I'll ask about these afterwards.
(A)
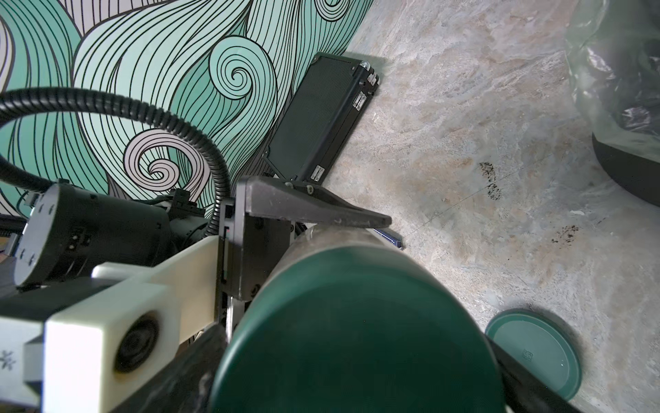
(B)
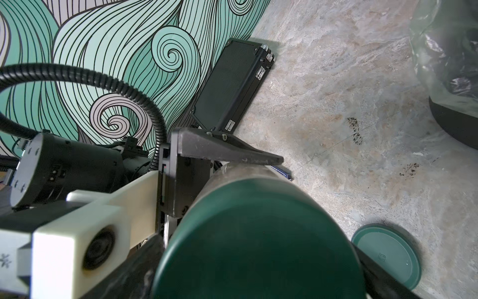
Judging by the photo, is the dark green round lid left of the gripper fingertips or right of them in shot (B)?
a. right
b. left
a.
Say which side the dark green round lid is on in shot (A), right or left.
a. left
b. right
b.
